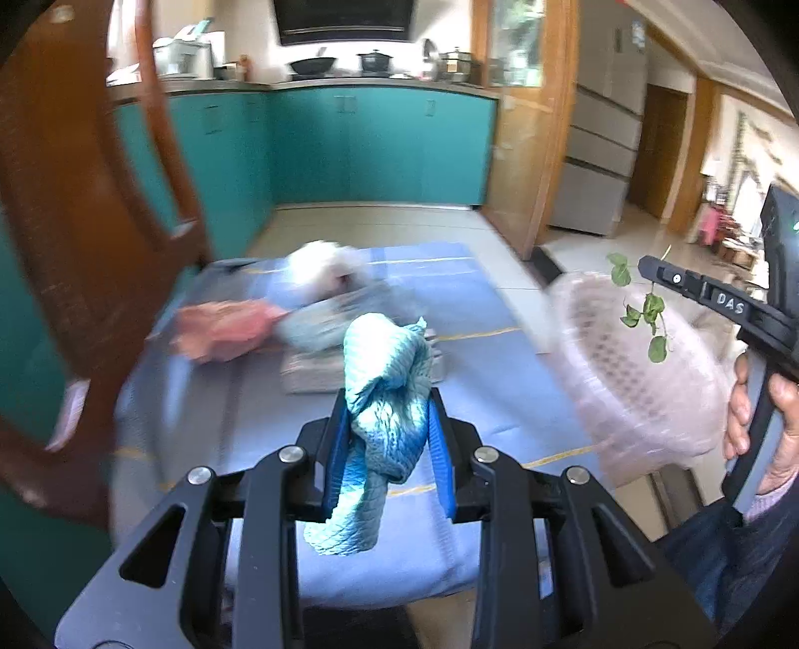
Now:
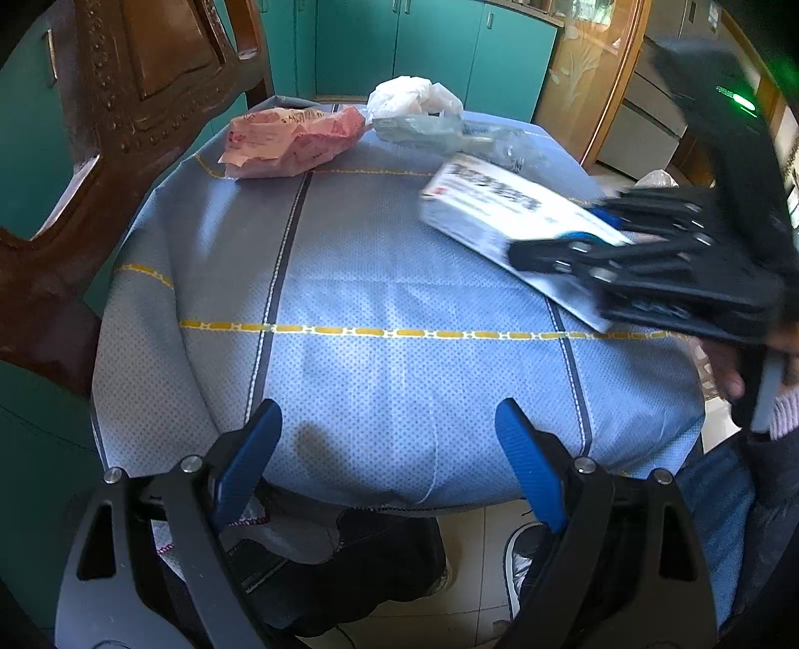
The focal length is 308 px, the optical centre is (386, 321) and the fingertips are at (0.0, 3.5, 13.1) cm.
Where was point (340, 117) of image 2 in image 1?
[251, 314]
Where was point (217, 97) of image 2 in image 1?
[161, 288]
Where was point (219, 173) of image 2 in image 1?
[175, 351]
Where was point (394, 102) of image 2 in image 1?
[308, 275]
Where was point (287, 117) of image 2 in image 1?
[211, 313]
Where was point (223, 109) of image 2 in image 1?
[167, 299]
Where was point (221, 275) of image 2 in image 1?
[186, 450]
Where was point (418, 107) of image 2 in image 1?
[329, 277]
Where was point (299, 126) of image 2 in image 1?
[223, 328]
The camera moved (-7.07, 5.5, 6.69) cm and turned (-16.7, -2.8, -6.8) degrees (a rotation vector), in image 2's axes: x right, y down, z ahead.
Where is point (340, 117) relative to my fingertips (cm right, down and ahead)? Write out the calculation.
Match in image 1: (251, 314)
Lens distortion: too large to triangulate
Estimated depth ≈ 18.9 cm
Right of the camera ≈ -3.4 cm
Down from the camera ≈ -15.1 cm
Offset = (right, down, depth) − fingertips = (-3.4, -15.1, 18.9) − (0.0, 3.5, 13.1) = (-3.4, -18.6, 5.8) cm
Between the fingers? no
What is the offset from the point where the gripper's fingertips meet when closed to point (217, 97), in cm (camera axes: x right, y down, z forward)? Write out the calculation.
Match in image 1: (161, 288)
Lens distortion: too large to triangulate
Estimated depth ≈ 17.6 cm
Right of the camera ≈ -14.2 cm
Down from the camera ≈ -18.8 cm
Offset = (right, down, depth) − fingertips = (-14.2, -18.8, 17.6) − (0.0, 3.5, 13.1) = (-14.2, -22.3, 4.5) cm
Between the fingers? no
